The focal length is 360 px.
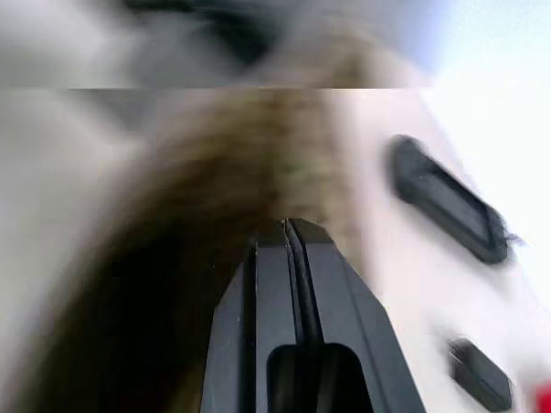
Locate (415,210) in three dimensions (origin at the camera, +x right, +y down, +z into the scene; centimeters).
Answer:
(16.7, 0.5, 43.3)

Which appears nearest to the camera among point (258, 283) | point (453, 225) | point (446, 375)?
point (258, 283)

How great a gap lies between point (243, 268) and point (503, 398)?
0.347 m

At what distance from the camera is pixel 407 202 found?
0.421 meters

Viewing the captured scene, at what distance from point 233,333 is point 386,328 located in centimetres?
2.7

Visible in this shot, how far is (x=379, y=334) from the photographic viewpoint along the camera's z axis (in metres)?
0.062

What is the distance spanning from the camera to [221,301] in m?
0.066

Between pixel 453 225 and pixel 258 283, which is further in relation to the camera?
pixel 453 225

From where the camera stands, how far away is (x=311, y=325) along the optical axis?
63 mm

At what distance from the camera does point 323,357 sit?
6.1cm

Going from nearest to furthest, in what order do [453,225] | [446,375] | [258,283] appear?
1. [258,283]
2. [446,375]
3. [453,225]

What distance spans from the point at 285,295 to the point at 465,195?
481 mm

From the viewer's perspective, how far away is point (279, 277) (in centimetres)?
7.0

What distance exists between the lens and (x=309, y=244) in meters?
0.075

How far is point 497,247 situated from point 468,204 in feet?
0.209

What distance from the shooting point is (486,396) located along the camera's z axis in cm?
30.8

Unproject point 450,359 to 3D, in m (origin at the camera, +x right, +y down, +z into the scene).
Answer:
(0.154, 0.136, 0.320)

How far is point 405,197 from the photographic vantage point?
1.370ft

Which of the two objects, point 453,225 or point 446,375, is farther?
point 453,225

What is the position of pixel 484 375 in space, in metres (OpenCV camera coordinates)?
(0.179, 0.145, 0.309)

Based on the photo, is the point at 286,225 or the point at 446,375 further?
the point at 446,375
